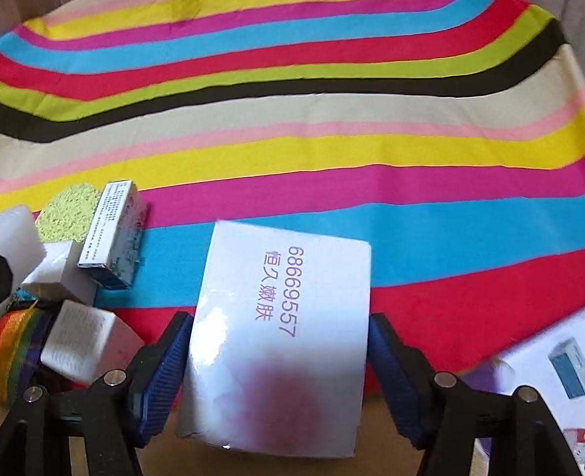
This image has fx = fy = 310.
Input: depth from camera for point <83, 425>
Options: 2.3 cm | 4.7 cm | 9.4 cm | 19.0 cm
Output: 4.7 cm
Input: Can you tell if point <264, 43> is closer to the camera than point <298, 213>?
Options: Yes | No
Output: No
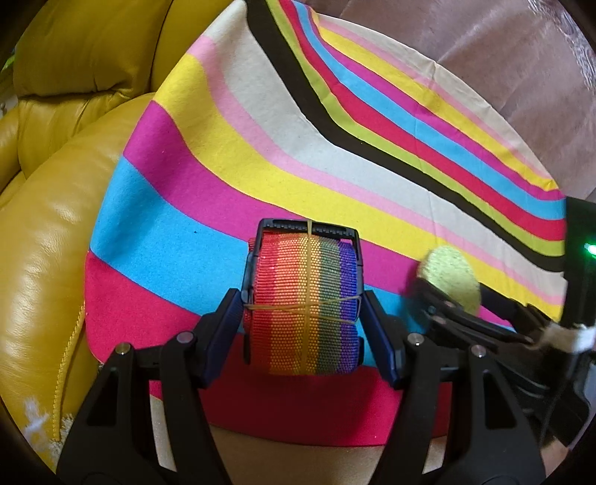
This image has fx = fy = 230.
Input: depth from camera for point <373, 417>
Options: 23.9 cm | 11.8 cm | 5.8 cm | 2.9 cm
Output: 11.8 cm
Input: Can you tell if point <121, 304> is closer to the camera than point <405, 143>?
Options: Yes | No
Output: Yes
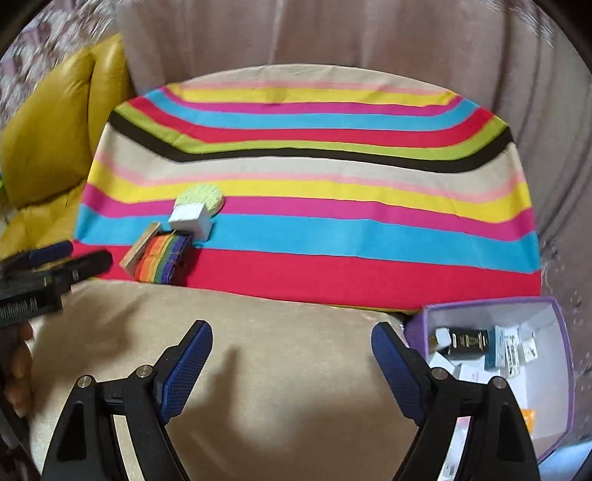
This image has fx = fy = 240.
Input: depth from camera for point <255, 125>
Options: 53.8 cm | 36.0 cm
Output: 53.8 cm
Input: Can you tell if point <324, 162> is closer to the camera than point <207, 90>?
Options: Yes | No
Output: Yes
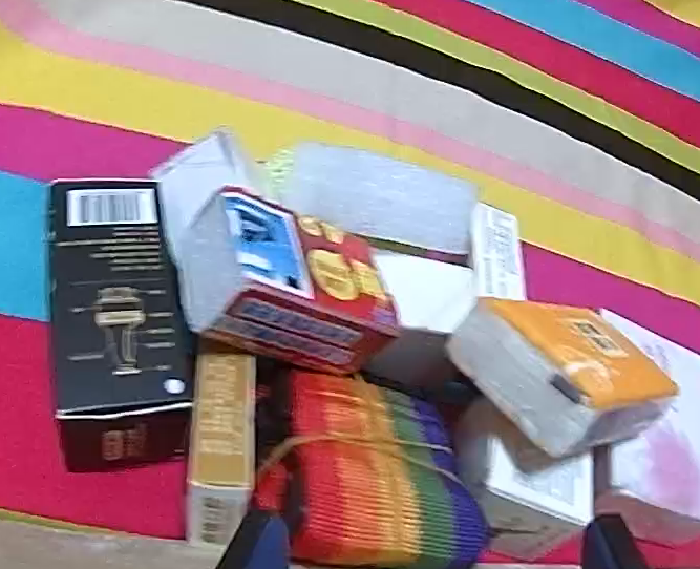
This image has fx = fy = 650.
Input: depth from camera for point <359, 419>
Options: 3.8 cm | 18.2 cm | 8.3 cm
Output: 18.2 cm
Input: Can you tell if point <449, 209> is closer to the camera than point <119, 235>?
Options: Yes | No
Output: No
